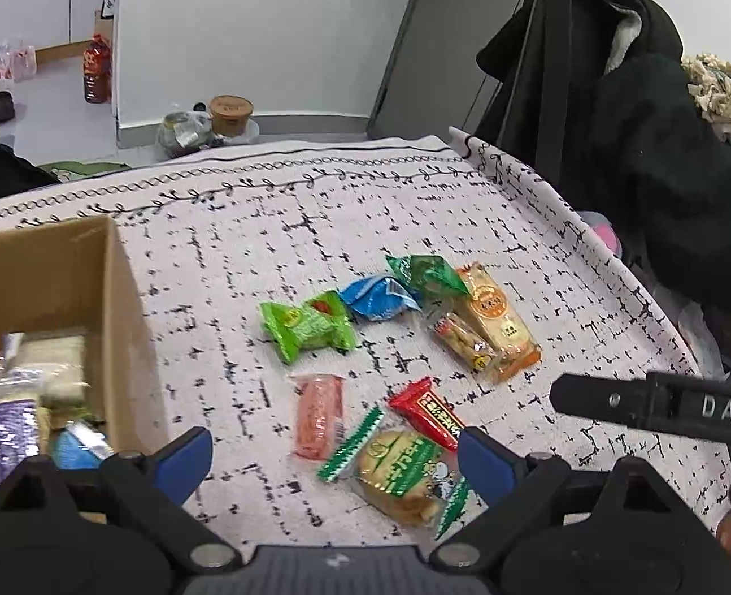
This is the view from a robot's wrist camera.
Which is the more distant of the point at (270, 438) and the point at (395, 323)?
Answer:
The point at (395, 323)
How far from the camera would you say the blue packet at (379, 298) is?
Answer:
0.300 m
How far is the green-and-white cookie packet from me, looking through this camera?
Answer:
0.217 m
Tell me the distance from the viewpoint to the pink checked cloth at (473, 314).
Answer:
Not found
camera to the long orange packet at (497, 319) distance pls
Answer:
0.316 m
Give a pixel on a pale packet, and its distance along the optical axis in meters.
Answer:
(60, 359), 0.193 m
